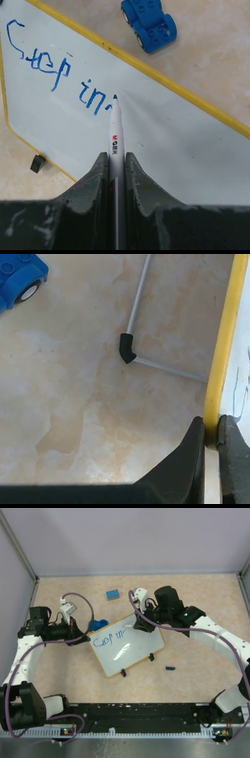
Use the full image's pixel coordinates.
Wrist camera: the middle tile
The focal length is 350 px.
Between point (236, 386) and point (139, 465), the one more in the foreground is point (236, 386).
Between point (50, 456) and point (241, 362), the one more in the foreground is point (241, 362).
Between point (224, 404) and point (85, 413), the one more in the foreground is point (224, 404).
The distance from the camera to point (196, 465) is 9.1 cm.
